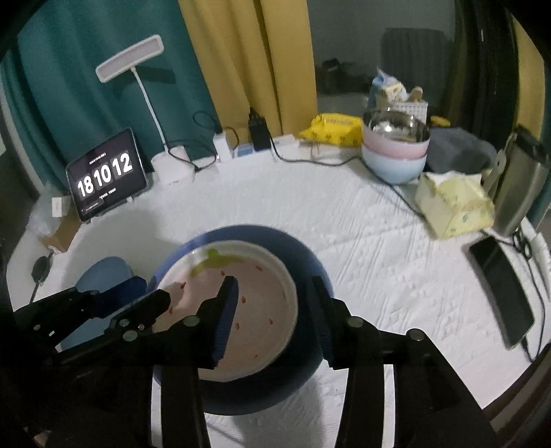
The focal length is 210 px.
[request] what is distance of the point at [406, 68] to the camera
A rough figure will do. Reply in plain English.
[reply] The camera is separated from the point at [406, 68] by 22 inches.
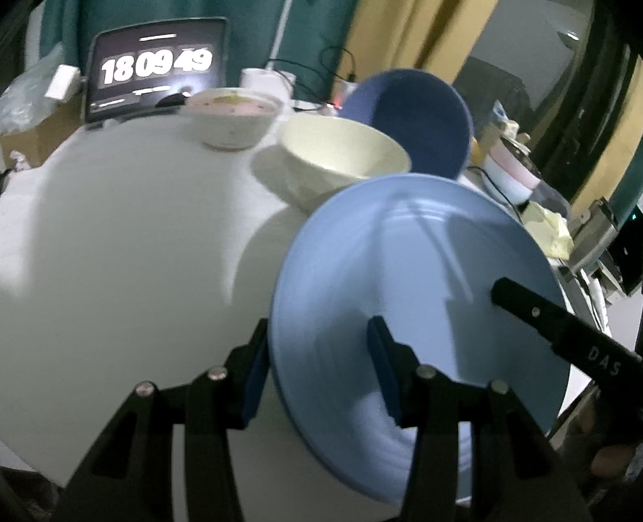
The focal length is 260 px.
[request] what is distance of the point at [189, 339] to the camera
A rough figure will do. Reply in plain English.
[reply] The camera is separated from the point at [189, 339] by 5 inches.
